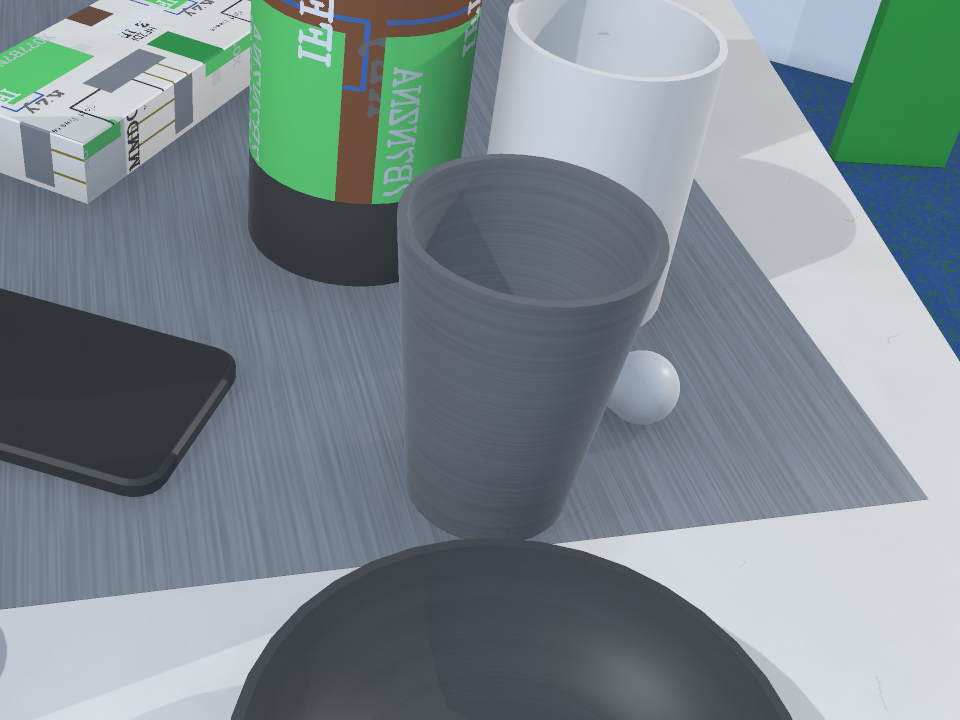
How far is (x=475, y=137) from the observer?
24.43 inches

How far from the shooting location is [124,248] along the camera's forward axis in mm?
511

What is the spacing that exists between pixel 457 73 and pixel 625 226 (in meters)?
0.121

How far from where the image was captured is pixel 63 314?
46.0 cm

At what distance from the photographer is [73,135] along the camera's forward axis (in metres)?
0.516

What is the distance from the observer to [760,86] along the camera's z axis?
71.0 cm

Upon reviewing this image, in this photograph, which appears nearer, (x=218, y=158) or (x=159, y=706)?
(x=159, y=706)

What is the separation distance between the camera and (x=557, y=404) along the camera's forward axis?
0.364 meters

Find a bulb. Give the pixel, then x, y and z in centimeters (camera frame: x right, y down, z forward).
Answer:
(645, 388), at (6.0, 1.0, 44.8)

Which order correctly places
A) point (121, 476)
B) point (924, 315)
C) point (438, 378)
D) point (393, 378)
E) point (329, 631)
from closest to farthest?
point (329, 631), point (438, 378), point (121, 476), point (393, 378), point (924, 315)

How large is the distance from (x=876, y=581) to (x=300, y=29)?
0.912 feet

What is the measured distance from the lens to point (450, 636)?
362 mm

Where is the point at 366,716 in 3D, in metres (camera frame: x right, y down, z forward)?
(-0.031, 0.098, 0.343)

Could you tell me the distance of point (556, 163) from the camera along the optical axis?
1.293 ft

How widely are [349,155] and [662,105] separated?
11.9 cm

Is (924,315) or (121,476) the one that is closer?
(121,476)

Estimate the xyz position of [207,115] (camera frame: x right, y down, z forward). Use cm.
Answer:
(-13.2, -11.8, 60.1)

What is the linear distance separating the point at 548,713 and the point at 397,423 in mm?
131
